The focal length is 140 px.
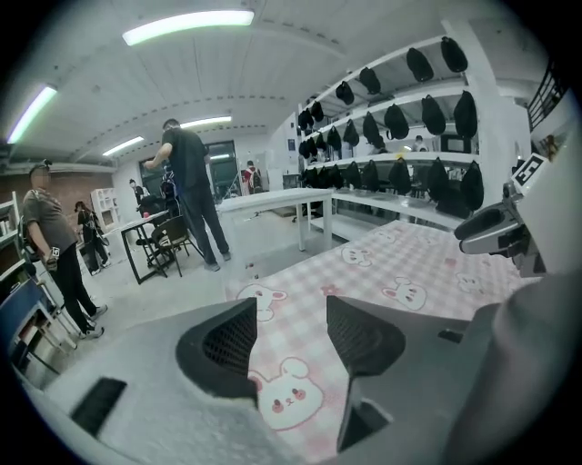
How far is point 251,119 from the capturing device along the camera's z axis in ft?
10.86

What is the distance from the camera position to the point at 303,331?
0.18m

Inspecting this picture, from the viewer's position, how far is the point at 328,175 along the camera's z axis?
143.9 centimetres

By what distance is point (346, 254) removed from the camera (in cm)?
35.1

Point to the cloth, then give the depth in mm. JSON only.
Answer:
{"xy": [364, 272], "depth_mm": 284}

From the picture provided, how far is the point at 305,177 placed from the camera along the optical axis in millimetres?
1885

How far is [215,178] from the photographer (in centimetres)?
419.9

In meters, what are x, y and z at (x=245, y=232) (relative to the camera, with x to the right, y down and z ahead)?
(-0.892, 0.006, 2.602)

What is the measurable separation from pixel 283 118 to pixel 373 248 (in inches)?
187.64

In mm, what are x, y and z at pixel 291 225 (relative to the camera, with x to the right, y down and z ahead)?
(18, -120, 2669)

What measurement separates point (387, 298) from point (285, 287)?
0.20 meters

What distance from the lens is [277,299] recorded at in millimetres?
240

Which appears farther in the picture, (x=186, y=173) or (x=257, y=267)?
(x=257, y=267)

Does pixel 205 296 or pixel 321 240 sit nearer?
pixel 205 296

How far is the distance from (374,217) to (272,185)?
356.1 centimetres

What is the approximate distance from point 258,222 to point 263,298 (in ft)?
9.86

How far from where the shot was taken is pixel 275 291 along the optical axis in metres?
0.26

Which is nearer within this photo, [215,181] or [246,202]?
[246,202]
